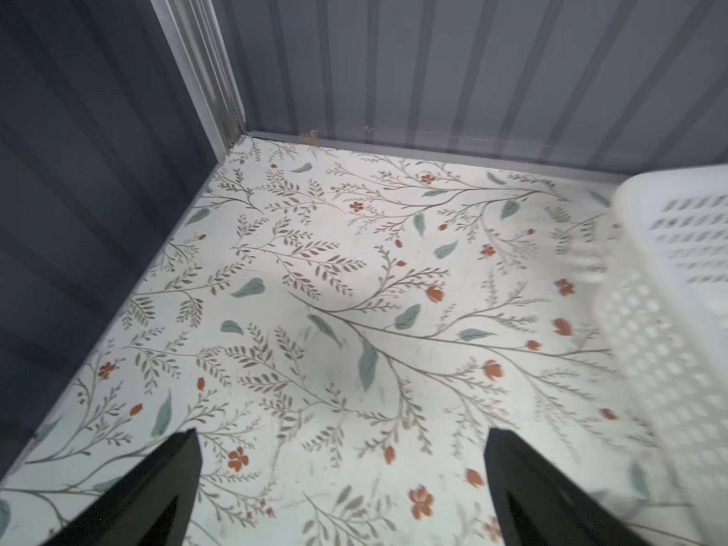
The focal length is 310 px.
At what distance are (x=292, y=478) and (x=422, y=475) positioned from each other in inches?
3.47

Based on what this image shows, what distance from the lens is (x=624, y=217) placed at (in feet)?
0.659

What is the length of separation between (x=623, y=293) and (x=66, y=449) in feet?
1.349

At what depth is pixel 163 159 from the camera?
363 millimetres

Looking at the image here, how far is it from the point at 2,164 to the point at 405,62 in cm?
38.7

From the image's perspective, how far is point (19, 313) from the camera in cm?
23.2

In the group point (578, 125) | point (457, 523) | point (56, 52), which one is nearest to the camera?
point (457, 523)

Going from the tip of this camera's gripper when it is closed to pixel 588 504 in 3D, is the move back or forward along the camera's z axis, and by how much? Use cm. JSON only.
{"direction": "back", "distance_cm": 2.5}

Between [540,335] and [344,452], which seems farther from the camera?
[540,335]

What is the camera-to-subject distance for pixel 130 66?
0.305 meters

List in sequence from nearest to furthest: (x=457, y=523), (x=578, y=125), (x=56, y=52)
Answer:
1. (x=457, y=523)
2. (x=56, y=52)
3. (x=578, y=125)

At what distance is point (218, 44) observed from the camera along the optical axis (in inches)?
14.92

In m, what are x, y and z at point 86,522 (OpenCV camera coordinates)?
(-0.056, 0.047, 0.057)

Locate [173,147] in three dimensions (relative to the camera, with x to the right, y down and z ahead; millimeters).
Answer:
(-249, -153, 377)

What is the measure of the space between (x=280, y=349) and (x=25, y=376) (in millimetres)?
224

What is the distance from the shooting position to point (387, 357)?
253 mm

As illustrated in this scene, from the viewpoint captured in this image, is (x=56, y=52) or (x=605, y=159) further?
(x=605, y=159)

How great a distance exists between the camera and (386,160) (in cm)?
38.6

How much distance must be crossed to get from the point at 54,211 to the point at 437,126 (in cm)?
42.3

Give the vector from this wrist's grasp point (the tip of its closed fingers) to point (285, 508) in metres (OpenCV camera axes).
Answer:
(-0.044, 0.095, 0.103)

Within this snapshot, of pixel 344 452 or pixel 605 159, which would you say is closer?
pixel 344 452

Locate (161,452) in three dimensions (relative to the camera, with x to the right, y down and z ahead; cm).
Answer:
(-5.5, 4.6, 7.8)

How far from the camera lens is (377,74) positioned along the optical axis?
37.6 cm

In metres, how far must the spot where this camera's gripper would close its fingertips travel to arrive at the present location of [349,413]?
0.143

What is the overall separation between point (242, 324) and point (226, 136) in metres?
0.310

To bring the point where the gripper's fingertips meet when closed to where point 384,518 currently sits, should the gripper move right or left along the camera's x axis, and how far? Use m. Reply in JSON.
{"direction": "right", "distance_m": 0.021}

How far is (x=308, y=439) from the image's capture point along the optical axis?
0.720 feet
